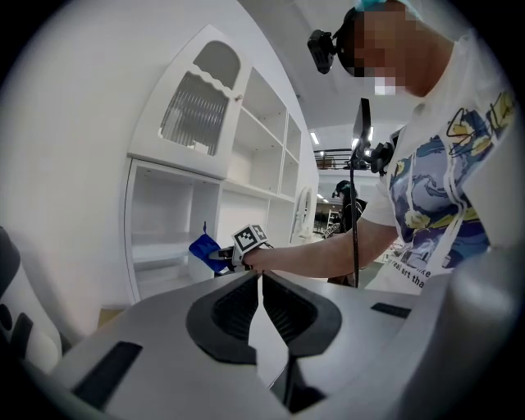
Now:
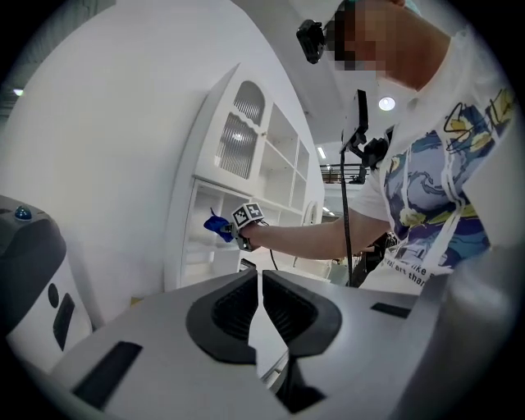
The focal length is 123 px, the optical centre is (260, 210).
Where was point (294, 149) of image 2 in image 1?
[282, 125]
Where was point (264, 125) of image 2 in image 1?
[239, 88]
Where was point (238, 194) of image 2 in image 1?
[201, 176]
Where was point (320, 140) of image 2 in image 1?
[313, 125]
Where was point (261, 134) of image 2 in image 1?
[234, 99]
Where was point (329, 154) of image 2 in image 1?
[322, 139]
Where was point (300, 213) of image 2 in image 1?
[292, 200]
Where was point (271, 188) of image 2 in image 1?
[256, 172]
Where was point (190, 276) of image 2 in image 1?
[163, 282]
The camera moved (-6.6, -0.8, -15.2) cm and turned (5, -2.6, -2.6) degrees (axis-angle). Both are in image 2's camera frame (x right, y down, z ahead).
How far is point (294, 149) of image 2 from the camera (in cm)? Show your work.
Same point in image 1: (282, 125)
Lens distortion: too large to triangulate
Depth ≈ 92.6 cm
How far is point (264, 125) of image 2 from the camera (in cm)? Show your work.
Same point in image 1: (239, 88)
Lens distortion: too large to triangulate
Depth ≈ 56.9 cm
